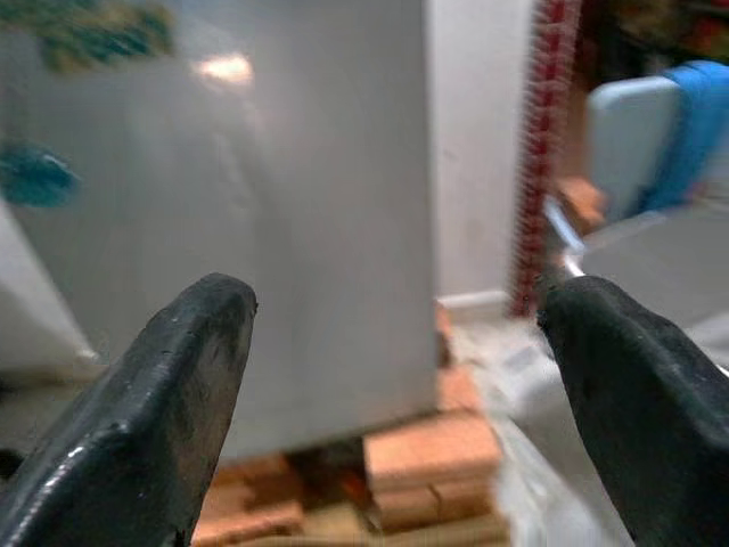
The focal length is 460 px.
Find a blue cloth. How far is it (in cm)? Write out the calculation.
Position in the image: (702, 80)
Endpoints: (676, 205), (703, 62)
Size in pixels = sqrt((703 - 676)**2 + (205 - 62)**2) = 146 px
Actual size ~ 24.0 cm
Distance = focal length * actual size / size in pixels = 460 * 24.0 / 146 = 75.6 cm
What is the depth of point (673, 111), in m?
0.76
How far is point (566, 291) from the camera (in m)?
0.09
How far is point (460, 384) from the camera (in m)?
0.84
